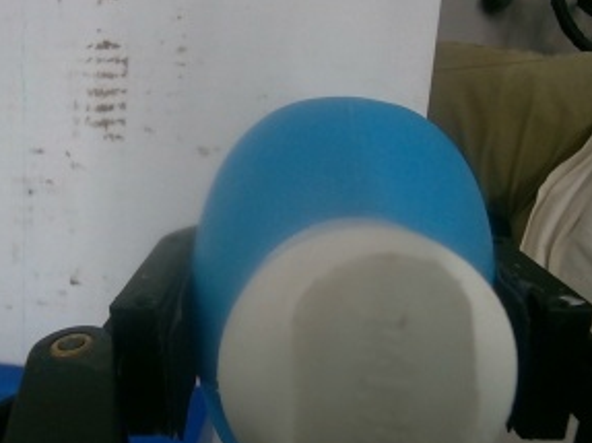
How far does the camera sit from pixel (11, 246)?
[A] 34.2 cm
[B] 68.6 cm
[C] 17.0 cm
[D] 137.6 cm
[A] 34.2 cm
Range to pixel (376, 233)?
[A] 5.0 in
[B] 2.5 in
[B] 2.5 in
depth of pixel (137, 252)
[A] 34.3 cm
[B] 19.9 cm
[A] 34.3 cm
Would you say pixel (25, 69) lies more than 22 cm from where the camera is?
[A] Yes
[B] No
[A] Yes
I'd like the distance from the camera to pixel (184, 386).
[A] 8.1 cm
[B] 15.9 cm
[A] 8.1 cm
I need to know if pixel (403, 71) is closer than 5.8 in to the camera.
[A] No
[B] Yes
[A] No
